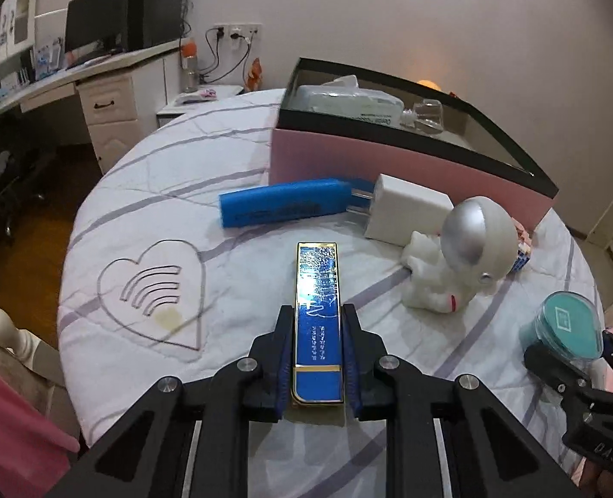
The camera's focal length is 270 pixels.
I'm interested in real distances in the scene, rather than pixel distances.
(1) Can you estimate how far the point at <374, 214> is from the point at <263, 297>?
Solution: Around 8.1 cm
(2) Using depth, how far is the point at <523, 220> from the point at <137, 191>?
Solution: Around 34.4 cm
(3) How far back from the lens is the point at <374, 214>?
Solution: Around 15.5 cm
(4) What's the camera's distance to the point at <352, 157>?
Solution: Around 16.8 cm
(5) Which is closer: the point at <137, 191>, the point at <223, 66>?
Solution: The point at <137, 191>
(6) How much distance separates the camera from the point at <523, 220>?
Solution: Around 20.0 cm
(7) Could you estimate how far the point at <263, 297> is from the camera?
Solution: Around 12.6 cm
